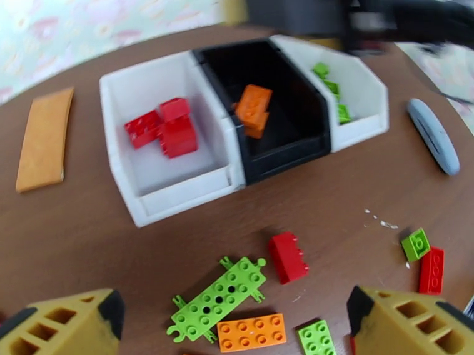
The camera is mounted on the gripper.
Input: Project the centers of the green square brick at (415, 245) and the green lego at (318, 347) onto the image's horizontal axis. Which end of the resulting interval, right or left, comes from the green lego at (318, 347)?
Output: Left.
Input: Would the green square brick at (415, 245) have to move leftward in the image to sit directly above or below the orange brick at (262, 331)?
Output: Yes.
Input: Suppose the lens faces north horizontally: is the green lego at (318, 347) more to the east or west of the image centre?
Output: East.
